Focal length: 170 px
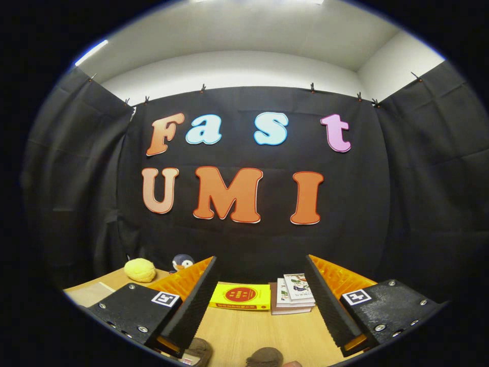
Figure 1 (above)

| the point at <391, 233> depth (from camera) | 66.0 cm |
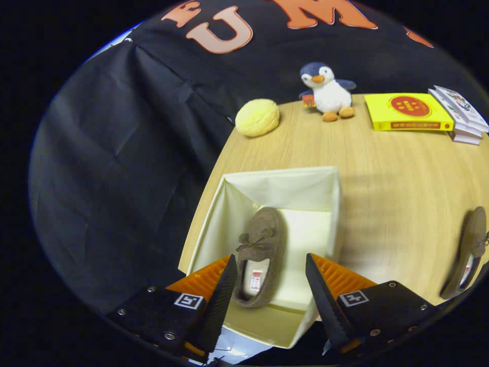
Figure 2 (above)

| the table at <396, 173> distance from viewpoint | 25.8 cm |
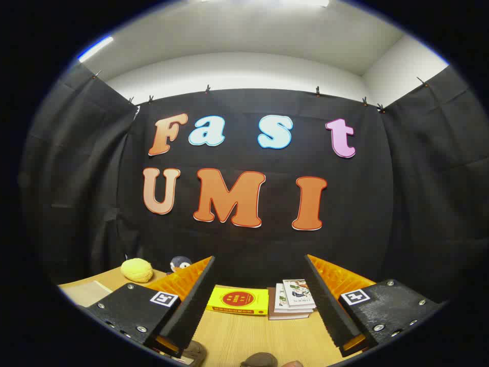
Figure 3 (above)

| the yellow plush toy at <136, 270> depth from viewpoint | 56.2 cm |
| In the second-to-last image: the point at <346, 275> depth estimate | 8.3 cm |
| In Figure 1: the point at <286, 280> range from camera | 59.1 cm |
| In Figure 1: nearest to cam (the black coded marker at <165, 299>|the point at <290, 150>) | the black coded marker at <165, 299> |
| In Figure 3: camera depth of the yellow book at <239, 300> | 49.9 cm |
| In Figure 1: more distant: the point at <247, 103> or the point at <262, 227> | the point at <247, 103> |
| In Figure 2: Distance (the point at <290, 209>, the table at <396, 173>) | 27.0 cm |
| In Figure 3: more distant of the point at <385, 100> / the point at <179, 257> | the point at <385, 100> |
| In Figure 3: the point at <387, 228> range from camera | 66.3 cm |
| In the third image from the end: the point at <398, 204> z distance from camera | 66.2 cm |
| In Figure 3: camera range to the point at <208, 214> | 87.1 cm |
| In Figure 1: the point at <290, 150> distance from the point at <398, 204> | 75.8 cm |
